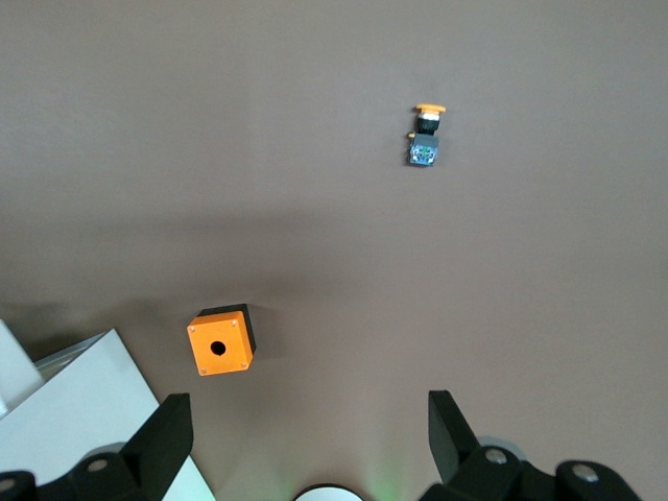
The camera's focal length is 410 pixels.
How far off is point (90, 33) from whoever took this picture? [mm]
522mm
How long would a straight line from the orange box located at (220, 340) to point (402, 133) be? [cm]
37.9cm
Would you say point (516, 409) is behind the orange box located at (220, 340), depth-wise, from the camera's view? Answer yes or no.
yes
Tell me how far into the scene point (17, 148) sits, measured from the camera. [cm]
55.7cm
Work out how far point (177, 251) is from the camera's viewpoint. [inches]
23.3in
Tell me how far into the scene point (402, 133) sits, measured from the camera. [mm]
550mm
